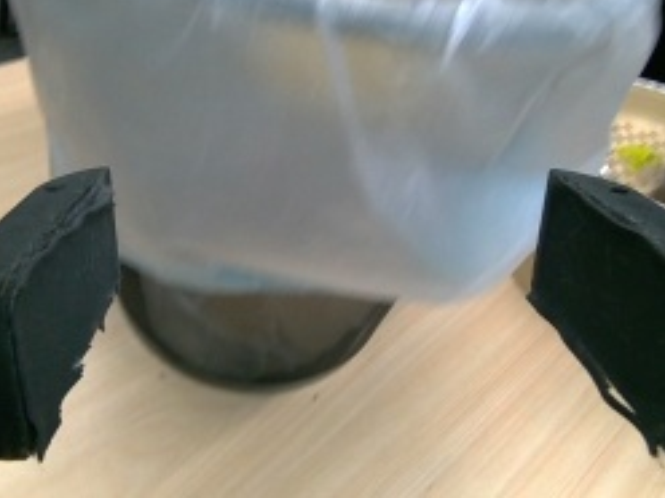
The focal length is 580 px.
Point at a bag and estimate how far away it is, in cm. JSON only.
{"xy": [325, 57], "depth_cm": 14.2}
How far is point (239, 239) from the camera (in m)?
0.189
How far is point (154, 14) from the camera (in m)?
0.146
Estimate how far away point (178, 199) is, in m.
0.182
